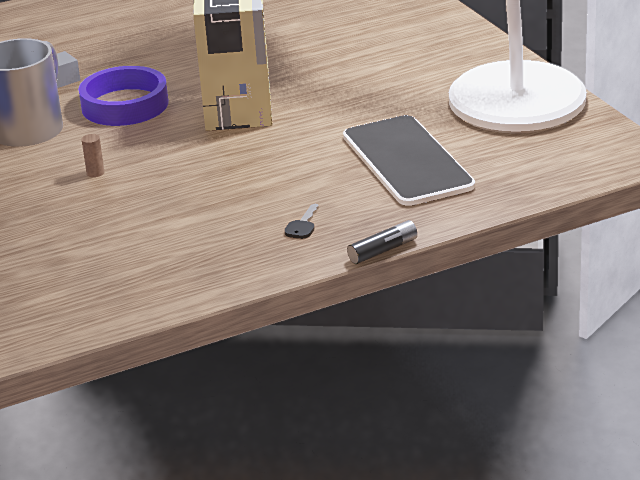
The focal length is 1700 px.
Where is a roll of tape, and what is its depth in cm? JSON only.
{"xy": [123, 108], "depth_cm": 173.4}
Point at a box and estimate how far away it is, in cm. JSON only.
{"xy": [232, 63], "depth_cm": 168.5}
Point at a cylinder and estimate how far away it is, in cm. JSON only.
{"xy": [93, 155], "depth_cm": 164.2}
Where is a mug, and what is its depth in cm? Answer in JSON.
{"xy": [28, 92], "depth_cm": 169.0}
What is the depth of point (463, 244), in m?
1.525
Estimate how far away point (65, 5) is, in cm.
201.9
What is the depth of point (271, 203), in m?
1.591
